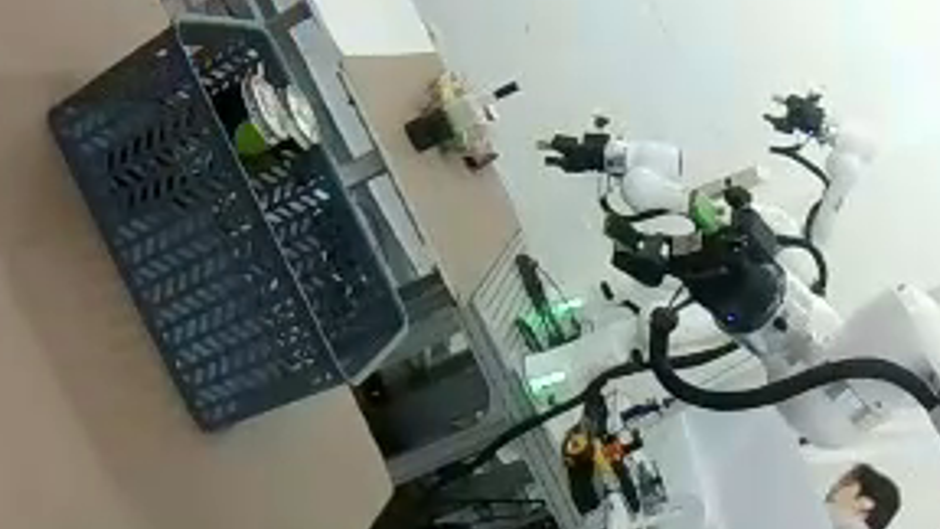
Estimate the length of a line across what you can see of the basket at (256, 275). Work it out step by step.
True size ~ 28.1 cm
Opposite edges: (141, 48), (313, 392)
Apparent size = sqrt((313 - 141)**2 + (392 - 48)**2) = 385 px
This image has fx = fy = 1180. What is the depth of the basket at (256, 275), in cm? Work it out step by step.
Depth = focal length * true size / apparent size = 1180 * 28.1 / 385 = 86.1 cm
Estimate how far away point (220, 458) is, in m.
0.90
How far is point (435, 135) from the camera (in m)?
2.79
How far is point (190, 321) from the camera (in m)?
0.87
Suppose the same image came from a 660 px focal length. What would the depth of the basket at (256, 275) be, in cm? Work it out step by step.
Depth = focal length * true size / apparent size = 660 * 28.1 / 385 = 48.2 cm
